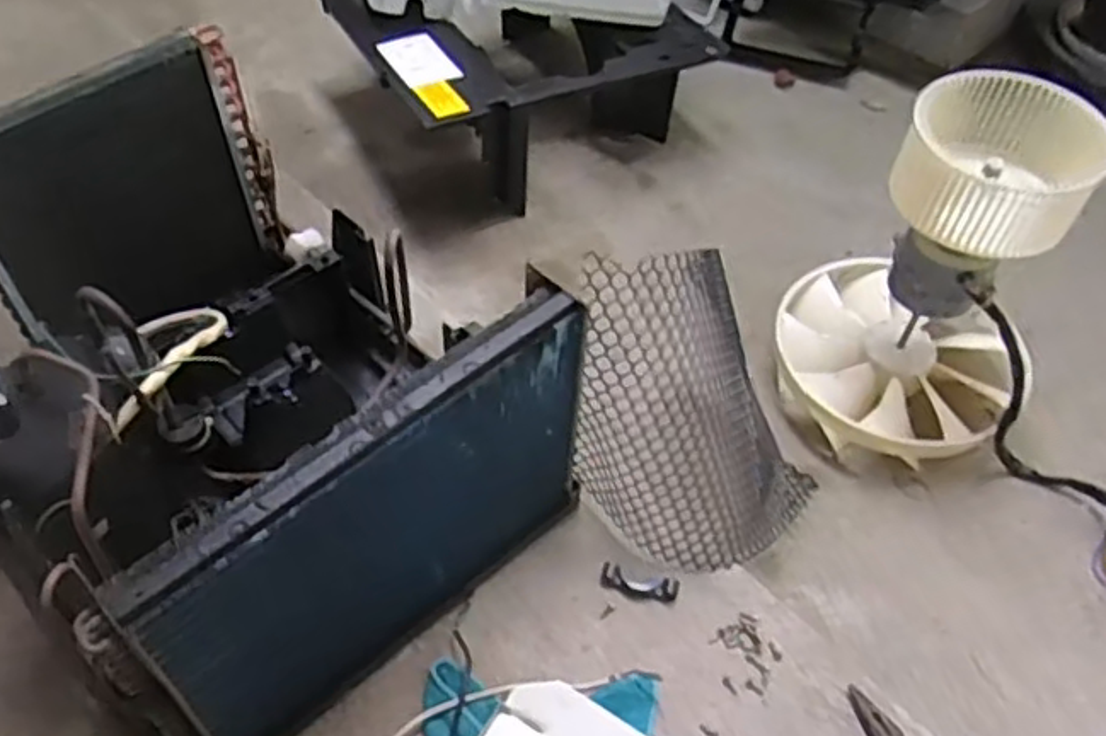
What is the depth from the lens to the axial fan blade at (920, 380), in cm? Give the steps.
Edges: (775, 367), (1010, 367)
Physical size parallel to the image plane ≈ 26.9 cm
Size in pixels = 1010 − 775 = 235 px
Focal length ≈ 950 px
Depth = focal length × physical size / size in pixels = 950 × 26.9 / 235 = 108.7 cm
